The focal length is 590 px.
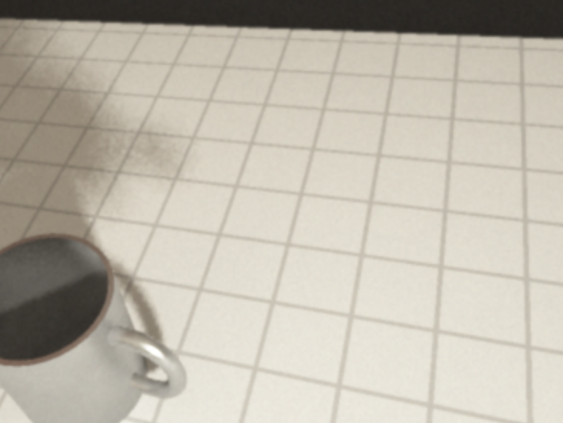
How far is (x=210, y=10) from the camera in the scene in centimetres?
229.4

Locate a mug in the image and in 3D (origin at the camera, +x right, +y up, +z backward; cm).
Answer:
(45, 317), at (-14.7, -6.5, -34.3)

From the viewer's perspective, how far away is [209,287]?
388 mm

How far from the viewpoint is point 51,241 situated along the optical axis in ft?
0.996

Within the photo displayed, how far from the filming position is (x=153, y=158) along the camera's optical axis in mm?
476

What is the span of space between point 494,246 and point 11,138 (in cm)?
39.3

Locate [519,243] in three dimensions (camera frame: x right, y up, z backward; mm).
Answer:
(149, -23, -413)

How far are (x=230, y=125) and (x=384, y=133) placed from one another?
0.122m

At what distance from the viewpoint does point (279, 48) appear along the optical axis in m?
0.573

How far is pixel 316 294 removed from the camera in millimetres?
385

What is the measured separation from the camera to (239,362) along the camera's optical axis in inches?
13.80

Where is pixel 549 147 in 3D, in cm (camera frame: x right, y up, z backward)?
(18.8, 4.3, -47.3)

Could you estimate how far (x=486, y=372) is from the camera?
13.73 inches
